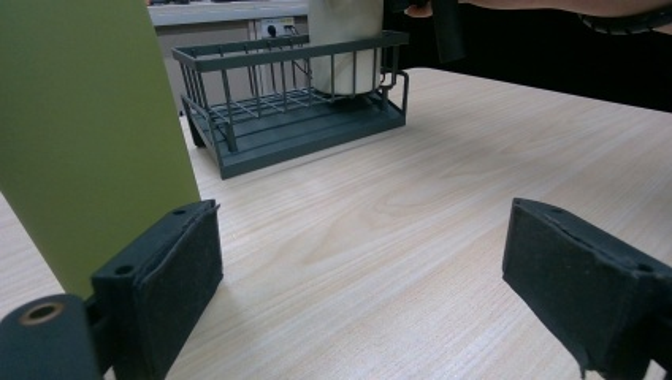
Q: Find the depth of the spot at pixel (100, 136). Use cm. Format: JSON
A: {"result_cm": 12.4}
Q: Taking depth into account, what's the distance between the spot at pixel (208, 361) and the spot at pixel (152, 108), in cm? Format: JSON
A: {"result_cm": 11.5}
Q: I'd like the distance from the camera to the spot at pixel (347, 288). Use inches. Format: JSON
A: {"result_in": 7.7}
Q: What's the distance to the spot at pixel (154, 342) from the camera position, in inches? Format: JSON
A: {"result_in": 2.6}
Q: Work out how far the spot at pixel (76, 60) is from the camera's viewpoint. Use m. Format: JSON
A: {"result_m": 0.112}
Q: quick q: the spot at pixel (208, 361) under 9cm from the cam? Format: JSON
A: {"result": false}
